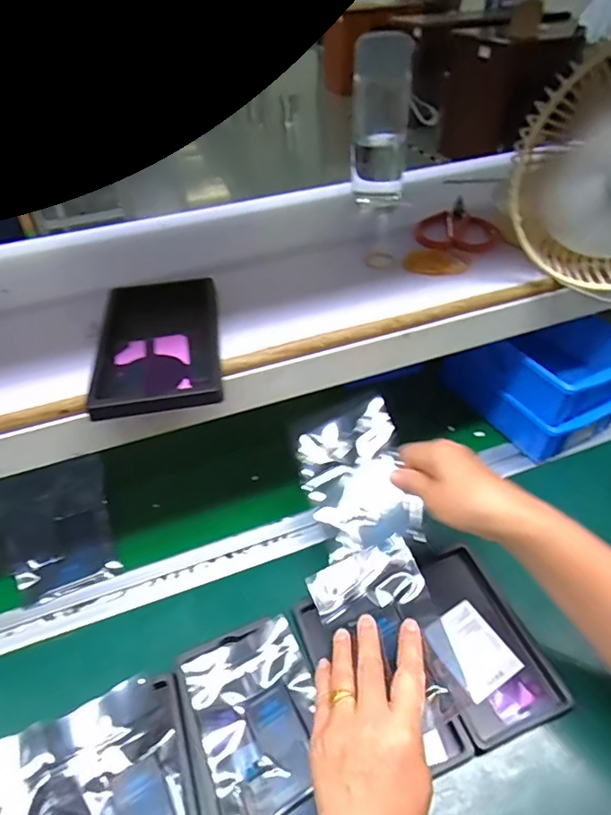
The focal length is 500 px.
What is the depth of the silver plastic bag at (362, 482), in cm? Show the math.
Edges: (370, 397), (422, 542)
True size: about 14.5 cm
Size in the image = sqrt((422 - 370)^2 + (542 - 397)^2) = 154 px
Depth = focal length * true size / size in the image = 500 * 14.5 / 154 = 47.1 cm
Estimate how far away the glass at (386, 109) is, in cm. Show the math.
Edges: (385, 31), (373, 206)
True size: about 19.2 cm
Size in the image = sqrt((385 - 373)^2 + (206 - 31)^2) = 175 px
Depth = focal length * true size / size in the image = 500 * 19.2 / 175 = 54.9 cm
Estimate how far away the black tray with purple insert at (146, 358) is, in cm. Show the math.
Edges: (152, 284), (152, 413)
True size: about 10.4 cm
Size in the image = 413 - 284 = 129 px
Depth = focal length * true size / size in the image = 500 * 10.4 / 129 = 40.3 cm
